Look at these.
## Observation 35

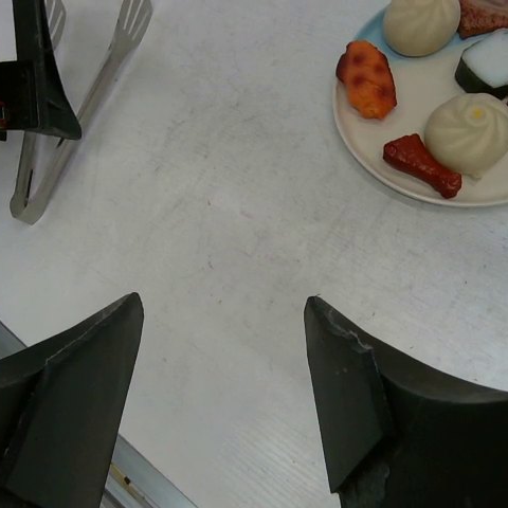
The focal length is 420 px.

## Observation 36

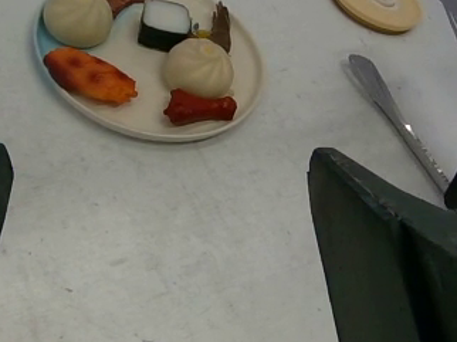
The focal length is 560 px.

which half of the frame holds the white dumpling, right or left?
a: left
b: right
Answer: a
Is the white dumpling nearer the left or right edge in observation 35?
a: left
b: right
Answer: b
